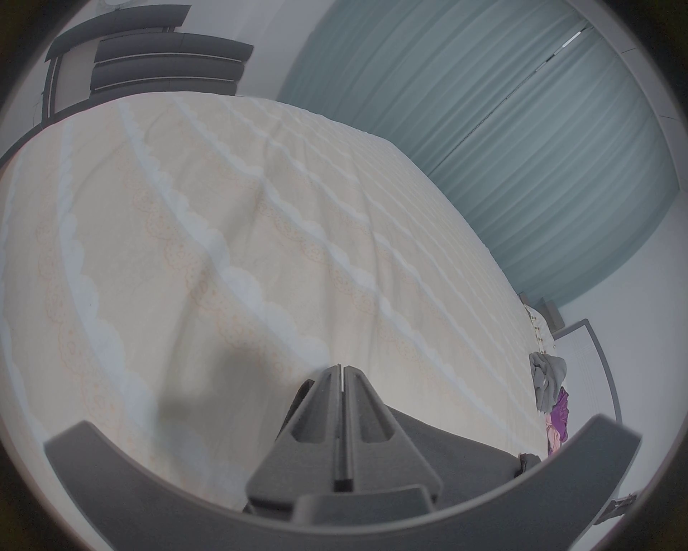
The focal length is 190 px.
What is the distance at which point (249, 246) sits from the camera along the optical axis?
0.374 feet

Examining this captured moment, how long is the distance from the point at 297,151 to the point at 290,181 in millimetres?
89

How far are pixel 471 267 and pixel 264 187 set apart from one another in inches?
19.33

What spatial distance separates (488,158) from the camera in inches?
36.94

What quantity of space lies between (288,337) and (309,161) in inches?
8.99

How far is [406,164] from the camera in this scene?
73.0 centimetres

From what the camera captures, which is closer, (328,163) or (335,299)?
(335,299)

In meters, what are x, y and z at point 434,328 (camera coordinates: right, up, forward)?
(0.099, -0.057, 0.186)

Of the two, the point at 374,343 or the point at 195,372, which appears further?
the point at 374,343

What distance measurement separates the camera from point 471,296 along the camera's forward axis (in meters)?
0.311

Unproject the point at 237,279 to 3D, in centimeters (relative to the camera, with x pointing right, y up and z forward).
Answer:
(-6.1, -0.2, 9.9)

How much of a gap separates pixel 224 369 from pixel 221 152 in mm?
195

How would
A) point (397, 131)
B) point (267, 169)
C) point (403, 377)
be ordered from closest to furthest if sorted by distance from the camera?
point (403, 377)
point (267, 169)
point (397, 131)

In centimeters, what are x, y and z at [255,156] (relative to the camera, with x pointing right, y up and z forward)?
(-9.4, 12.8, 16.8)

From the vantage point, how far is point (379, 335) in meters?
0.139

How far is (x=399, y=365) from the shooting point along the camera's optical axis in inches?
5.30

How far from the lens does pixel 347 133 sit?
1.515 feet

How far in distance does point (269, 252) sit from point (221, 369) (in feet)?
0.253

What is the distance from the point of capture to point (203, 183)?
0.116 m

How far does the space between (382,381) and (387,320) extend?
0.165ft

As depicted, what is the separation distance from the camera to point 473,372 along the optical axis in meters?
0.192

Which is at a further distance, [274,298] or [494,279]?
[494,279]

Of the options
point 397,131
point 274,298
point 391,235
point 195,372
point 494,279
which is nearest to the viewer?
point 195,372
